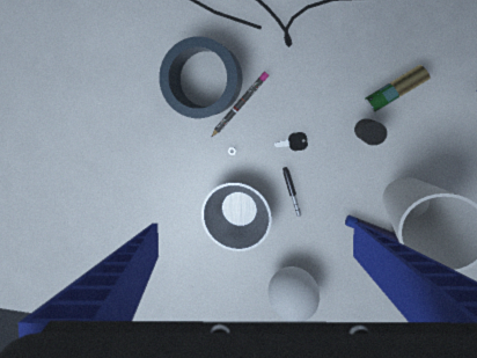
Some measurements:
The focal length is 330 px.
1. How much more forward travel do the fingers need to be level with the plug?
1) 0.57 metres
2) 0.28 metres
2) 0.28 metres
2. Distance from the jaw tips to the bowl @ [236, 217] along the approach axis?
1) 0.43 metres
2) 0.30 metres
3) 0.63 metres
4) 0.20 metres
2) 0.30 metres
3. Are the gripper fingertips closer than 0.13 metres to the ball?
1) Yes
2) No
2) No
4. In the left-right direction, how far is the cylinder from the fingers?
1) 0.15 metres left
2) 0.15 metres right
2) 0.15 metres right
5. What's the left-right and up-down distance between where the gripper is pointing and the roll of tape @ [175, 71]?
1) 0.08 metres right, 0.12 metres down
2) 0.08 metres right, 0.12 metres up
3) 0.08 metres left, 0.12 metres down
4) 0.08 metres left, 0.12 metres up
4) 0.08 metres left, 0.12 metres up
